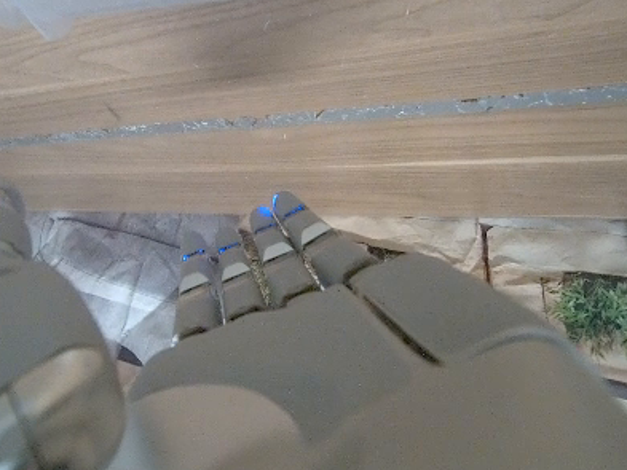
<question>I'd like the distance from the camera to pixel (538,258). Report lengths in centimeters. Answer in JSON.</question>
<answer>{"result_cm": 53.0}</answer>
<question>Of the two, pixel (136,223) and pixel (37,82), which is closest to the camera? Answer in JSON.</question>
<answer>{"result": "pixel (37,82)"}</answer>
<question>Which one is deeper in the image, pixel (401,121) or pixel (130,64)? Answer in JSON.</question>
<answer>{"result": "pixel (401,121)"}</answer>
